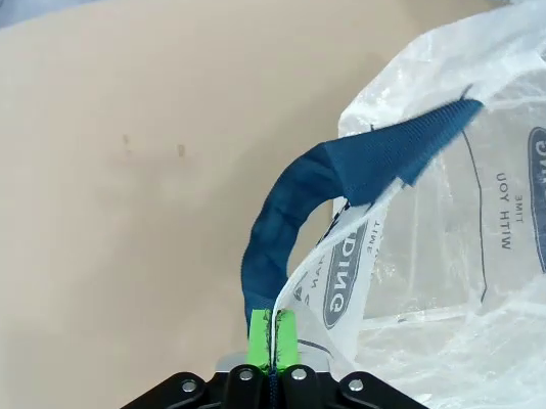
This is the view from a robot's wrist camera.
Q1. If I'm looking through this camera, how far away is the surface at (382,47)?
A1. 385 mm

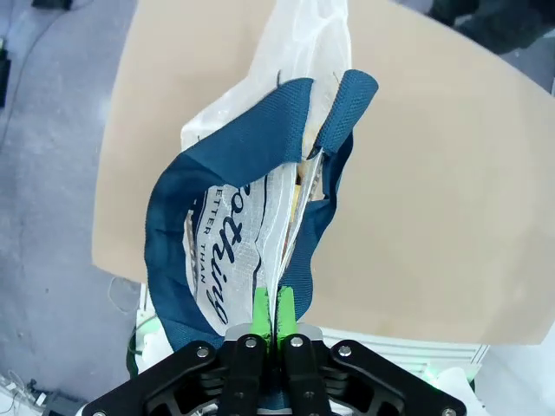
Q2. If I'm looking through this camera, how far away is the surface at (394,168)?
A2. 499 mm

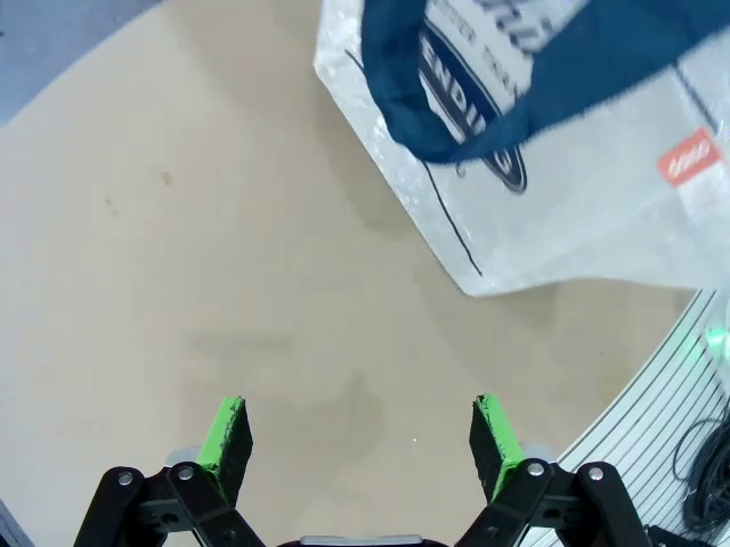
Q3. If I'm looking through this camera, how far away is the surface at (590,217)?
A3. 186 mm

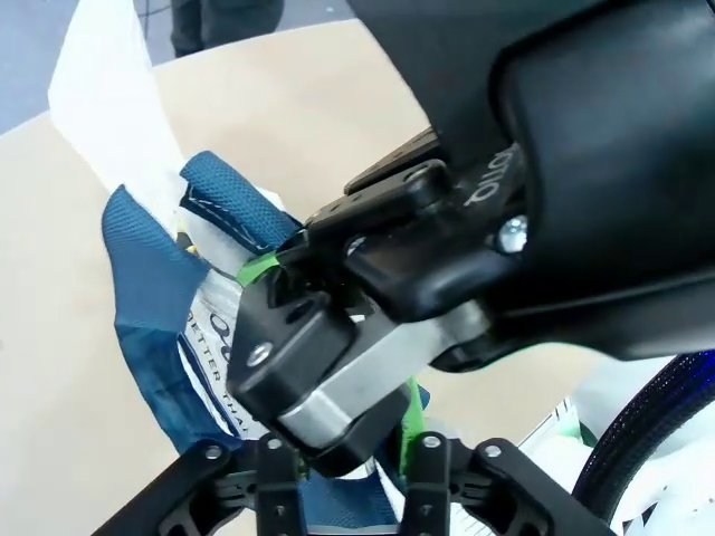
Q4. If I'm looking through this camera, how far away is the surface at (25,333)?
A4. 279 mm

